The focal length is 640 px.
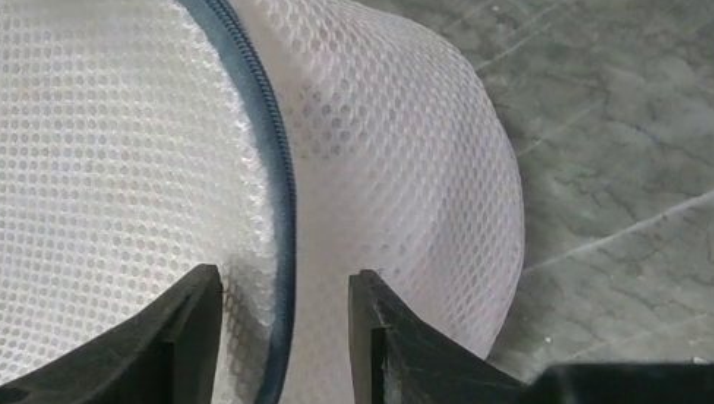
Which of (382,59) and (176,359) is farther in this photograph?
(382,59)

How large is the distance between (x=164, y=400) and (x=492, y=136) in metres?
0.148

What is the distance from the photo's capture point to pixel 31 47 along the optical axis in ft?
0.541

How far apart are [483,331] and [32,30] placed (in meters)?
0.164

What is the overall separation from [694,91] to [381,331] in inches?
6.28

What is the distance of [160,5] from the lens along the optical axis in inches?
5.48

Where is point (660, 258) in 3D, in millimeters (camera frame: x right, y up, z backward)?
(100, -19, -219)

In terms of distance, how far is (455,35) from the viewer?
0.240 m

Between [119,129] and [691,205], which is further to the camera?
[691,205]

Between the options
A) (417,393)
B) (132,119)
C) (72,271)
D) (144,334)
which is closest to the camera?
(417,393)

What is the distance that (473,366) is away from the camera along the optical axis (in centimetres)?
8.7

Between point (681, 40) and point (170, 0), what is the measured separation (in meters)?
0.161

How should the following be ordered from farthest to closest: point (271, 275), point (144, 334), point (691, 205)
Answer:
point (691, 205)
point (271, 275)
point (144, 334)

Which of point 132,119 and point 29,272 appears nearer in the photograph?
point 132,119

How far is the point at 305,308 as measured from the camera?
148 millimetres

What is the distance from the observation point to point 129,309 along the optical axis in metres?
0.169

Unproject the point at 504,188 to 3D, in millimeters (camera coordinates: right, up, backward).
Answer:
(48, 5, -213)

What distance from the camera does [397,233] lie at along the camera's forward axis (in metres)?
0.165

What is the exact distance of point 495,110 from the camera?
0.236 metres

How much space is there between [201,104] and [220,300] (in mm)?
45

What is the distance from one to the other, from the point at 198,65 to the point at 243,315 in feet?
0.184

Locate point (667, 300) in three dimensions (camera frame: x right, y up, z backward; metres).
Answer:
(0.103, -0.033, -0.219)

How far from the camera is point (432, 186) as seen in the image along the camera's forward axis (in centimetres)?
17.5
